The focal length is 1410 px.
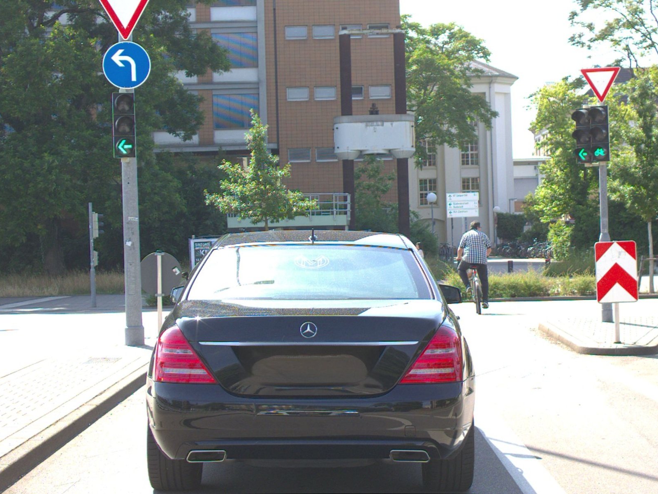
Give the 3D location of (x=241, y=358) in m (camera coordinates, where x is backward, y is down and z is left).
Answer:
(-7.04, 0.55, 0.44)

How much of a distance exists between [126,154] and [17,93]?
4.83m

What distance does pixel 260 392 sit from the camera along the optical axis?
7006 millimetres

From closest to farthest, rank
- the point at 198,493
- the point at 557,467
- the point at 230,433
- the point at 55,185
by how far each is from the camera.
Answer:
the point at 230,433, the point at 198,493, the point at 557,467, the point at 55,185

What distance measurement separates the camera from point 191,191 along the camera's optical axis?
2294 inches

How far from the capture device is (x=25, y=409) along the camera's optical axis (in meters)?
11.2

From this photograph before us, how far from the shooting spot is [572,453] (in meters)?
9.79

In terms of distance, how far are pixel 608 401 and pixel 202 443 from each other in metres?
6.36

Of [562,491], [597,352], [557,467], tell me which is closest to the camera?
[562,491]

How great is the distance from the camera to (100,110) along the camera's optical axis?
222 feet

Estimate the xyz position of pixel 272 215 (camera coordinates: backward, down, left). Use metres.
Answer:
(-45.41, -1.00, 1.81)

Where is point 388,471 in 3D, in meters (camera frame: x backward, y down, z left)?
(-7.49, 1.19, -0.32)

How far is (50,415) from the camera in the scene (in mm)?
10871

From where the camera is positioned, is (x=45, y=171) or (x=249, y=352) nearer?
(x=249, y=352)

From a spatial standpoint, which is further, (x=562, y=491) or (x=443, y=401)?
(x=562, y=491)

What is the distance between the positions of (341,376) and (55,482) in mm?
2405

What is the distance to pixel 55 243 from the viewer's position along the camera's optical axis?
201ft

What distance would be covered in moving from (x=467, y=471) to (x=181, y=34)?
58433 mm

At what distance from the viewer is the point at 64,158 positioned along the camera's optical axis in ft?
181

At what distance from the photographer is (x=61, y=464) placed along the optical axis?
30.3ft

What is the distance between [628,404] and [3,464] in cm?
602

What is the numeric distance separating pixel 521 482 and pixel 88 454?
3.01 m

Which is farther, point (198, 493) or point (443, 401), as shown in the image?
point (198, 493)
